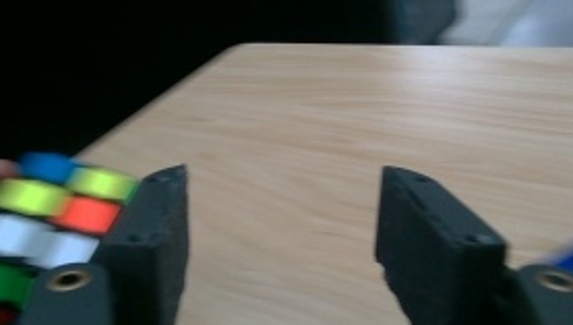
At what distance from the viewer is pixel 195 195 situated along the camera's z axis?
0.391 metres

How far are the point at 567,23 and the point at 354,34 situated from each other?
885 millimetres

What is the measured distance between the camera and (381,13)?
1.444 m

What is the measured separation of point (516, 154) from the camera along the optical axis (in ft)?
1.104

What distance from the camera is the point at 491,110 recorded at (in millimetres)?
387

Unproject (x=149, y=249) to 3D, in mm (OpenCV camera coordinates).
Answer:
(-21, 14, 68)

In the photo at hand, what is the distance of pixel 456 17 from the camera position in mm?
1887

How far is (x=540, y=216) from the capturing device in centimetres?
28.5

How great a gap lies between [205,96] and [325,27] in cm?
103.4

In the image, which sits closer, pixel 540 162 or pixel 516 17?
pixel 540 162

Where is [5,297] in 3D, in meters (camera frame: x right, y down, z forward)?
(-0.082, 0.039, 0.123)

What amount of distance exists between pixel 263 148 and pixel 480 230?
14.13 inches

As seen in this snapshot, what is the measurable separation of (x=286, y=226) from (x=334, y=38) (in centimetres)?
128.2

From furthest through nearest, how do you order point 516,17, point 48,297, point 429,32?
point 516,17 > point 429,32 > point 48,297

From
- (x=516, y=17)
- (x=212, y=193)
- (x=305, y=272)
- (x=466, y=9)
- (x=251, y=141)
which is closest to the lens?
(x=305, y=272)

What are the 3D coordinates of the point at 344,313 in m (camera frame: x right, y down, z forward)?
(0.033, 0.087, 0.260)

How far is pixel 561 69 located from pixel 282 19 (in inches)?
47.63

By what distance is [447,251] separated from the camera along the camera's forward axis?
71 mm

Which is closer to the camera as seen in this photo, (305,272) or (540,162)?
(305,272)

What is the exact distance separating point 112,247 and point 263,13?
5.075 feet

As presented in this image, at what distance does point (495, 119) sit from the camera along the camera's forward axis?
37.5cm

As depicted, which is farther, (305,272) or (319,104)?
(319,104)

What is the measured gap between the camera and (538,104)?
0.378 metres
